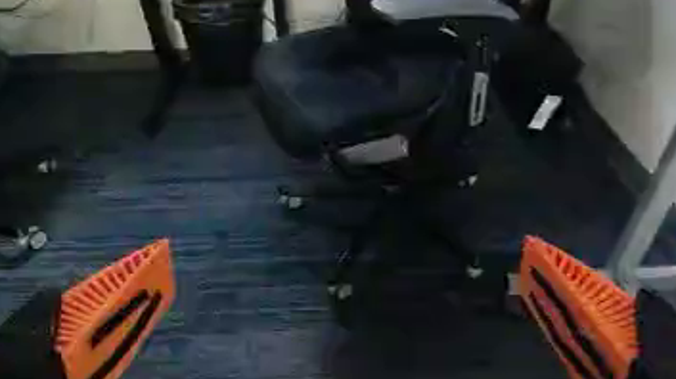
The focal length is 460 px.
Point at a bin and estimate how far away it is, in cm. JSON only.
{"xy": [217, 14], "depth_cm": 185.4}
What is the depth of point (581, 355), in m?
0.138
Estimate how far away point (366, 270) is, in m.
1.242
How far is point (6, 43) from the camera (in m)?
2.164
